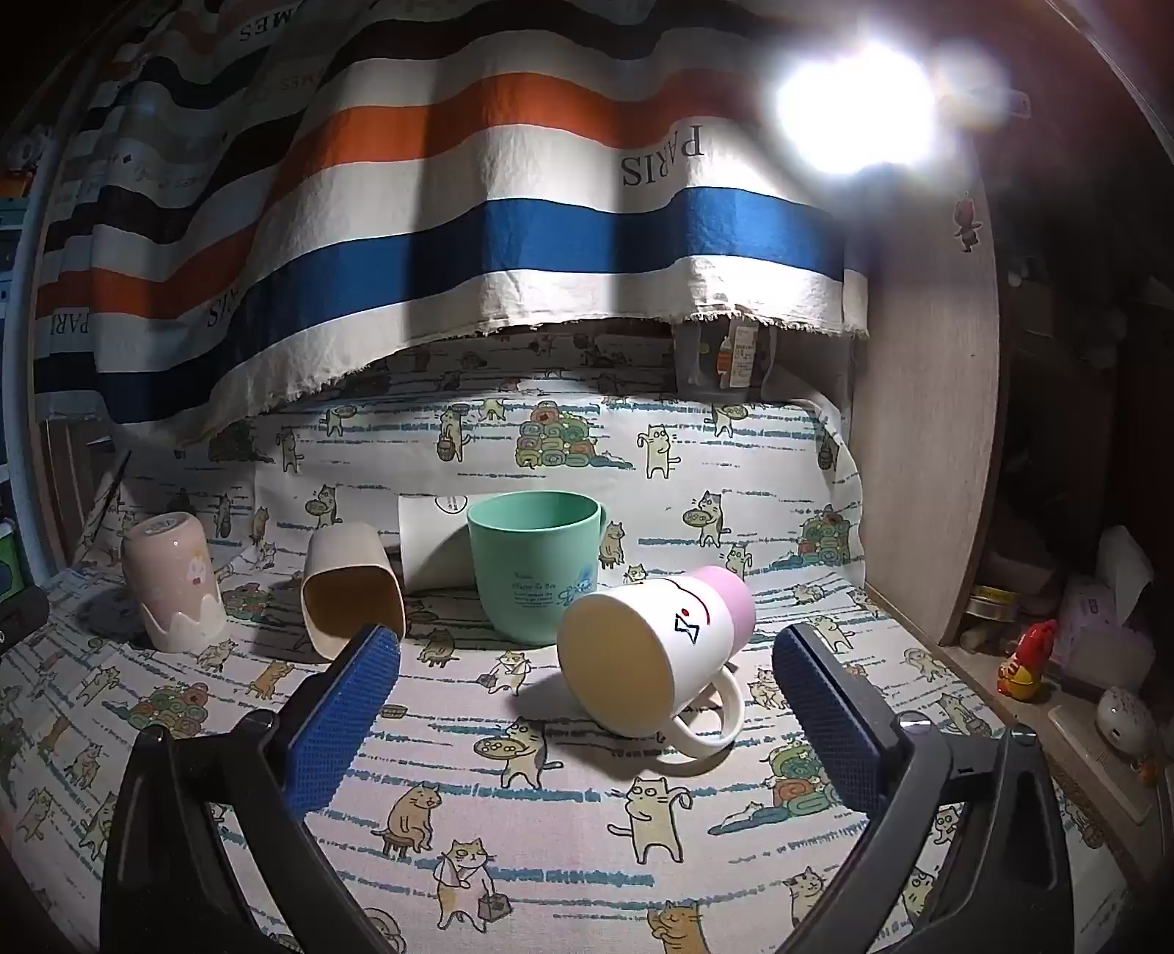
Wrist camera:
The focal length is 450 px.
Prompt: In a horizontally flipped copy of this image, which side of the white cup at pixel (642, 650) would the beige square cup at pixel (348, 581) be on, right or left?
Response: Right

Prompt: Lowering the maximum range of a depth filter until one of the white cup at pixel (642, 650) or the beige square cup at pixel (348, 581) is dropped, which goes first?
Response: The beige square cup

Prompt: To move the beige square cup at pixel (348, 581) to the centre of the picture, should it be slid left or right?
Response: Right

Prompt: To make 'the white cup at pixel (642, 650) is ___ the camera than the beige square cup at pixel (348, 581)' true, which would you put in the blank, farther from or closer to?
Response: Closer to

